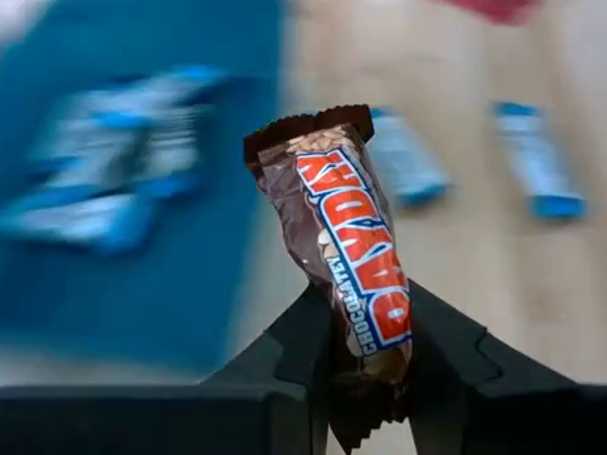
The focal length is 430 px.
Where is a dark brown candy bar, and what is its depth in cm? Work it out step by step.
Location: (306, 159)
Edges: (302, 115), (371, 428)
Size in the image = sqrt((371 - 302)^2 + (428 - 115)^2) = 321 px
Physical size: about 7.1 cm
Distance from the camera = focal length * physical size / size in the image = 430 * 7.1 / 321 = 9.5 cm
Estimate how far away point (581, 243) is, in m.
0.251
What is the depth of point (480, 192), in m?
0.275
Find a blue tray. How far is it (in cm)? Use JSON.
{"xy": [137, 305], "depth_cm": 24.4}
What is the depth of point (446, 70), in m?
0.340
